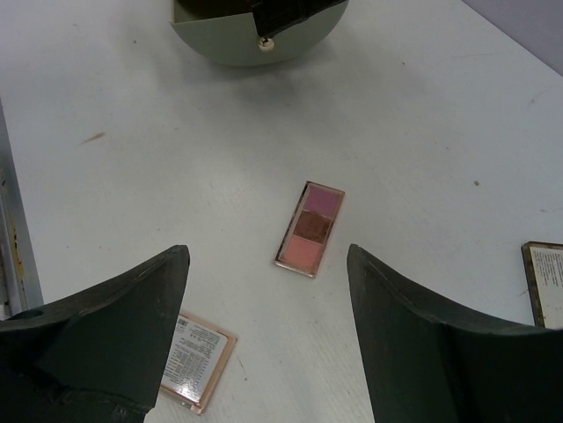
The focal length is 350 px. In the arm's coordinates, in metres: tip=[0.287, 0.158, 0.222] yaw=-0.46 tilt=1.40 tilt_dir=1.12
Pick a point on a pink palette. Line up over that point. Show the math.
Pink palette: at (310, 228)
Going straight down, the gripper lands at: (278, 339)
Offset right in the image ≈ 0.034 m
Offset up in the image ≈ 0.113 m
Image right, in the arm's axes = (cos(yaw), sin(yaw)) = (cos(-0.46), sin(-0.46)) = (0.896, -0.444)
Image up, in the arm's axes = (-sin(yaw), cos(yaw)) = (0.444, 0.896)
Move = offset right * image right + offset up * image up = 0.034 * (0.896, -0.444) + 0.113 * (0.444, 0.896) = (0.081, 0.086) m
Target = tip + move = (0.287, 0.158) + (0.081, 0.086) = (0.368, 0.244) m
Length of the move = sqrt(0.081^2 + 0.086^2) = 0.118 m
Lined up before moving (within 0.02 m)? 0.118 >= 0.02, so no
